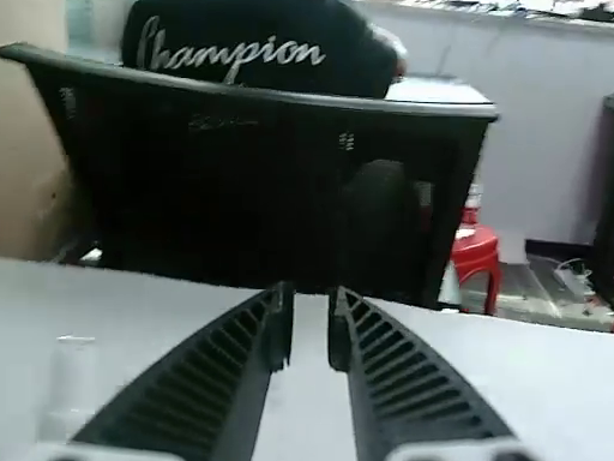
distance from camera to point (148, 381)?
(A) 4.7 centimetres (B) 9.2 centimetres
(B) 9.2 centimetres
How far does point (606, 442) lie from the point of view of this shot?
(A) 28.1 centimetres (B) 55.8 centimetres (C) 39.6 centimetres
(C) 39.6 centimetres
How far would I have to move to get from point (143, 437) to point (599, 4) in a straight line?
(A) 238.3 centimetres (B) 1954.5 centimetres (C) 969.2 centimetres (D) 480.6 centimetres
(A) 238.3 centimetres
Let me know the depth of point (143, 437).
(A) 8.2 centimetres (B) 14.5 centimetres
(A) 8.2 centimetres
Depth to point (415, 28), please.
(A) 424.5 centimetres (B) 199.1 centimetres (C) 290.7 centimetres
(B) 199.1 centimetres
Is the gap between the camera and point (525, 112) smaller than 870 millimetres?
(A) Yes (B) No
(B) No
